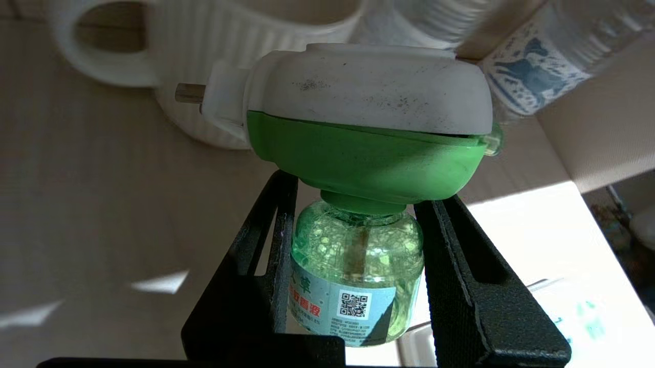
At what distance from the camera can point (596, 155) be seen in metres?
0.320

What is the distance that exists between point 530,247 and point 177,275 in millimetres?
264

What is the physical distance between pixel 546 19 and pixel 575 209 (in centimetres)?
18.1

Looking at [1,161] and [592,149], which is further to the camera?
[592,149]

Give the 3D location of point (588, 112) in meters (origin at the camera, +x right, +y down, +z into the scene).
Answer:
(0.250, -0.074, 0.316)

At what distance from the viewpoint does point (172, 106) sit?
6.93 inches

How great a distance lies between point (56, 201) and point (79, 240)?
2.2cm

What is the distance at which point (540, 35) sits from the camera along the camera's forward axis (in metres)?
0.255

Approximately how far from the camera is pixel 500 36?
30.4cm

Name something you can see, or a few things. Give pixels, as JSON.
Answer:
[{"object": "green bottle", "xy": [355, 255]}, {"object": "metal prong", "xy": [187, 93]}]

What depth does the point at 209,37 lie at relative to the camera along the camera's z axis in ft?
0.425

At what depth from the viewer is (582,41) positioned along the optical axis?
0.240m

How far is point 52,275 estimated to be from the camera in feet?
0.460

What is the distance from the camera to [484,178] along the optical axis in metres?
0.283

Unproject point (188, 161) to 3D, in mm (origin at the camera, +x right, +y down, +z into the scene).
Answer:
(-78, -15, 184)

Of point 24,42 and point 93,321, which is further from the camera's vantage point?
point 24,42

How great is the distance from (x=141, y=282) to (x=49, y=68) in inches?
4.88

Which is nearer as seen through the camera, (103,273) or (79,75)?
(103,273)
